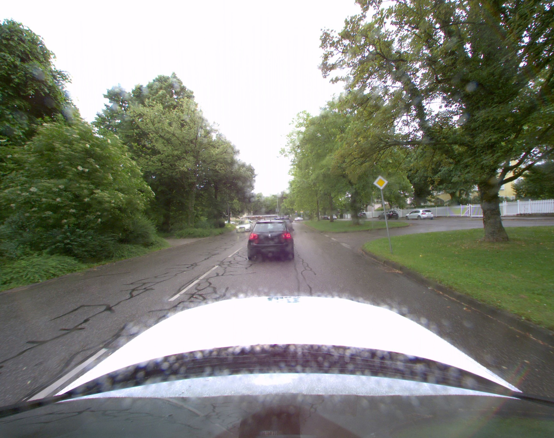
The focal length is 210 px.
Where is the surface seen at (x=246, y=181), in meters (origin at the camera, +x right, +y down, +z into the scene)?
(-4.64, -4.88, 28.13)

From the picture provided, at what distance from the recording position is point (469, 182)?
7410mm

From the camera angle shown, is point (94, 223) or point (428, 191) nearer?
point (94, 223)

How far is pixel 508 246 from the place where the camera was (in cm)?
690

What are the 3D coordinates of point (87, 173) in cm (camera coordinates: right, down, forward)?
(-735, -166, 787)

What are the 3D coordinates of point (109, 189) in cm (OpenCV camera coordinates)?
(-699, -113, 845)

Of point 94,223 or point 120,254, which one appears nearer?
point 94,223

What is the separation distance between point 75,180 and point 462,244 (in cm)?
1486

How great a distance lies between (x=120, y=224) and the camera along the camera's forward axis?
30.5ft

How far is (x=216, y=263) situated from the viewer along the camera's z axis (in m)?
7.16

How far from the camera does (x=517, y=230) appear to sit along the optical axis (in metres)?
9.88

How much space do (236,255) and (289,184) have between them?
99.9 feet

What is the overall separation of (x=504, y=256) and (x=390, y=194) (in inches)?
479

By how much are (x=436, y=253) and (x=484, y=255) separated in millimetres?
1158

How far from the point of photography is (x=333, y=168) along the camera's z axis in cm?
974

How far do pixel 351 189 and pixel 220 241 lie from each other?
1246cm

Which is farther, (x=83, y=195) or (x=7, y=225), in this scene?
(x=83, y=195)

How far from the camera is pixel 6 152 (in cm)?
746

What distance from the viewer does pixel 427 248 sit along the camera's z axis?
8.03 meters

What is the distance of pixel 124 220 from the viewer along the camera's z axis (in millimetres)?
9170

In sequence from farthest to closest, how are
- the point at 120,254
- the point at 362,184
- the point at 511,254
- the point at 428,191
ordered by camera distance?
the point at 428,191
the point at 362,184
the point at 120,254
the point at 511,254

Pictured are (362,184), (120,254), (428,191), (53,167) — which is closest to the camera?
(53,167)

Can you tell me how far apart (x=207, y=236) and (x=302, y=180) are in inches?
744
